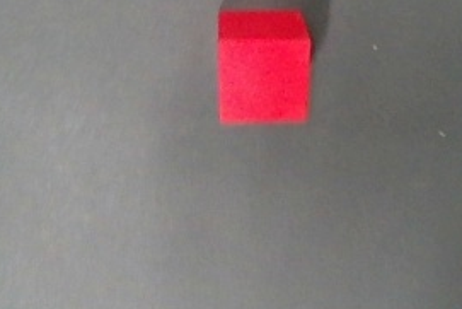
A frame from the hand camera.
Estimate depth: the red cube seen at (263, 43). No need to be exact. The red cube seen at (263, 43) sits about 0.25 meters away.
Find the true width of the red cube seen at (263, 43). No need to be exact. Around 0.03 meters across.
